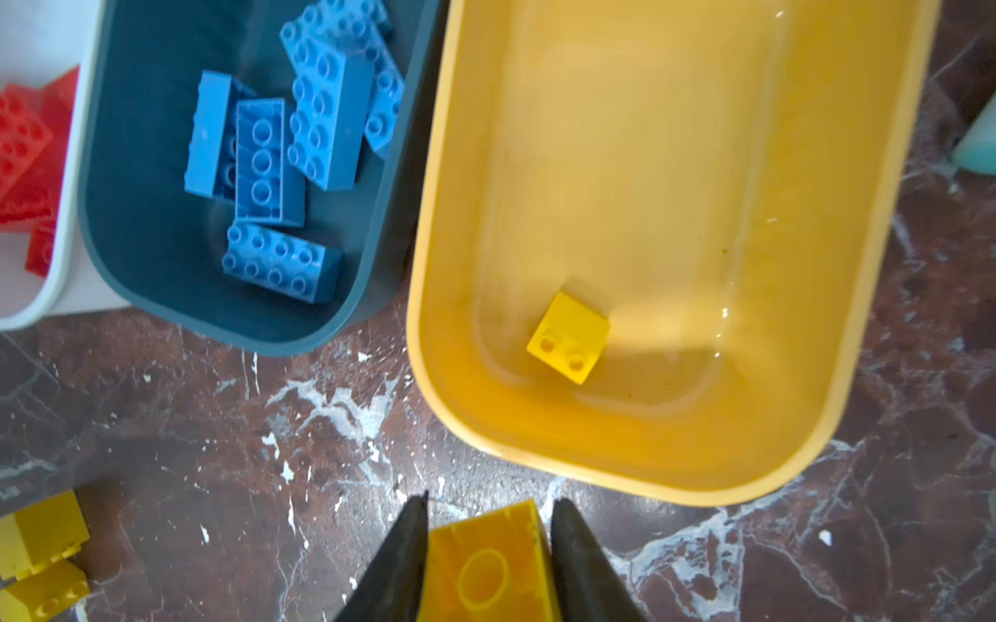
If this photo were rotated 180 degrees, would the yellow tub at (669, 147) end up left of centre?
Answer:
yes
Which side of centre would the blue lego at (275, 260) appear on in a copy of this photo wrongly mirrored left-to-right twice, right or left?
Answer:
left
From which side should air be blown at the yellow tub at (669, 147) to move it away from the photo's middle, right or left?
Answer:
left
